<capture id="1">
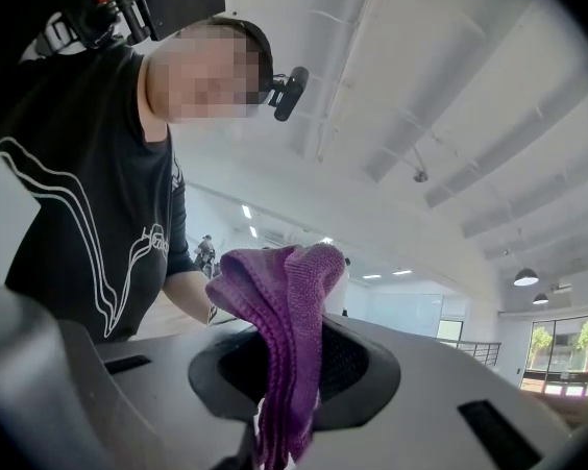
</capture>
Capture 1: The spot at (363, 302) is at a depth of 6.57 meters.
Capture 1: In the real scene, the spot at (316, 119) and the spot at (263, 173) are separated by 1.33 meters, point to point.
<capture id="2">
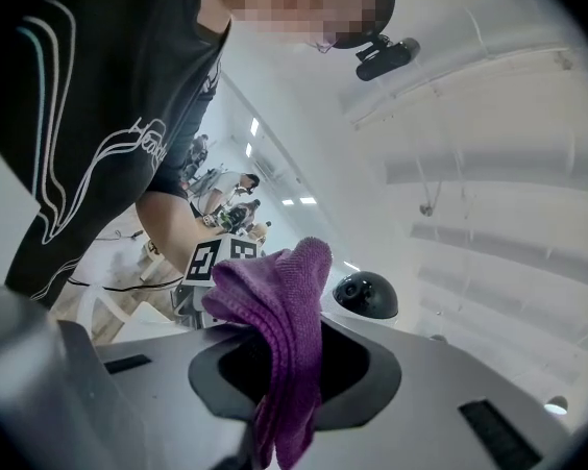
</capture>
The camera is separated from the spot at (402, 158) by 2.16 meters.
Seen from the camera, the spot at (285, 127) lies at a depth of 2.16 meters.
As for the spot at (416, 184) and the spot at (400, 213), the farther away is the spot at (400, 213).
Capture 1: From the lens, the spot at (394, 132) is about 1.90 meters away.
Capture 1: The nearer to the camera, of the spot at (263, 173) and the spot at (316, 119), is the spot at (316, 119).
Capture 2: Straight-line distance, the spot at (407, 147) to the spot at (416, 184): 0.71 meters.
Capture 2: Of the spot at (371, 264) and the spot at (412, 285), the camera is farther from the spot at (412, 285).
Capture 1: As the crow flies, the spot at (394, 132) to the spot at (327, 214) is 1.76 meters.
